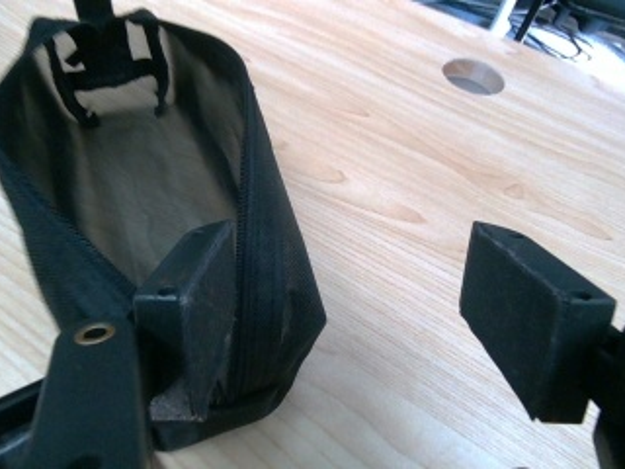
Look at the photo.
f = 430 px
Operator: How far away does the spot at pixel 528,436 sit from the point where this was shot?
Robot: 172 mm
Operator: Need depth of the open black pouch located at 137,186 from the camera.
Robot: 223 mm
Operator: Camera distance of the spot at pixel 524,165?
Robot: 277 mm
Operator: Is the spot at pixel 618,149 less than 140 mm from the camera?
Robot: no
